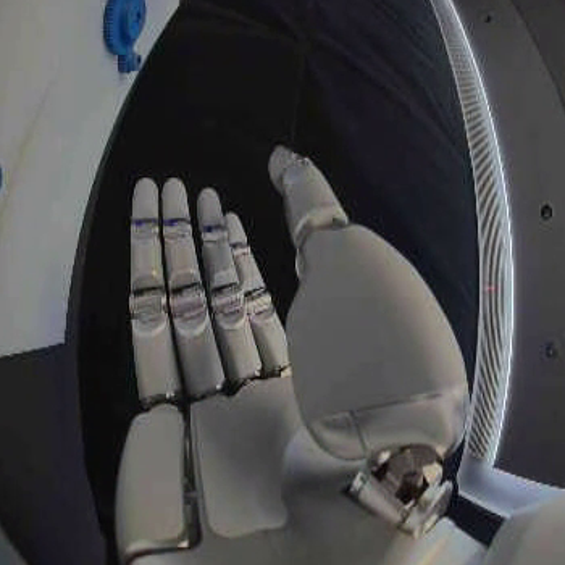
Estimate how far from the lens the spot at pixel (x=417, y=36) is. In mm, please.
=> 902
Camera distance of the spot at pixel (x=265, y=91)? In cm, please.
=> 57.1
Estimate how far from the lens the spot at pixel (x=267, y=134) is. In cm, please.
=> 57.4
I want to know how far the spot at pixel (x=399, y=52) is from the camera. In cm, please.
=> 81.3
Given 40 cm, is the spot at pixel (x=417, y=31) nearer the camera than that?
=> No.
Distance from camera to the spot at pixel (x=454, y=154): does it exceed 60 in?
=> No.
